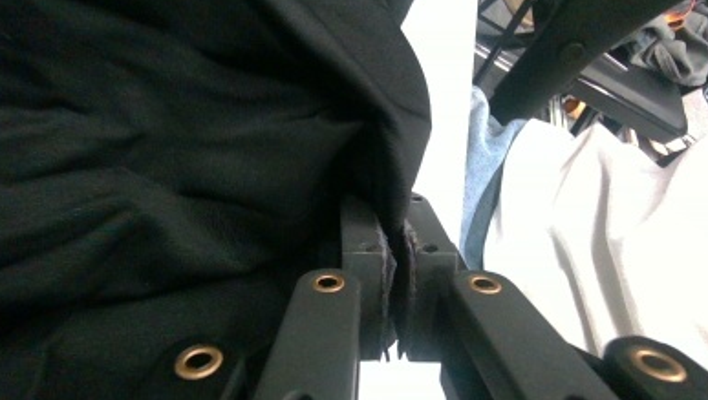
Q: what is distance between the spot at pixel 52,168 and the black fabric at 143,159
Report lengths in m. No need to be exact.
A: It's about 0.02 m.
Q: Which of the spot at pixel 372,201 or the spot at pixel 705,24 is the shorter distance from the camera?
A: The spot at pixel 372,201.
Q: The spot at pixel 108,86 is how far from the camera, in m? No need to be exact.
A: 0.11 m or so.
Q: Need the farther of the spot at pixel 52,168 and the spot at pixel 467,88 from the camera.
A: the spot at pixel 467,88
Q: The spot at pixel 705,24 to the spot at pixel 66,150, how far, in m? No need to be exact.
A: Somewhere around 1.13 m.
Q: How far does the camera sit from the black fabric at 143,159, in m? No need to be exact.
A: About 0.11 m from the camera.
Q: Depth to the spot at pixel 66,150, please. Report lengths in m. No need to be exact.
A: Looks like 0.10 m.
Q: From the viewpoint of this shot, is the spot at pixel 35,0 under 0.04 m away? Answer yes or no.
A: No.
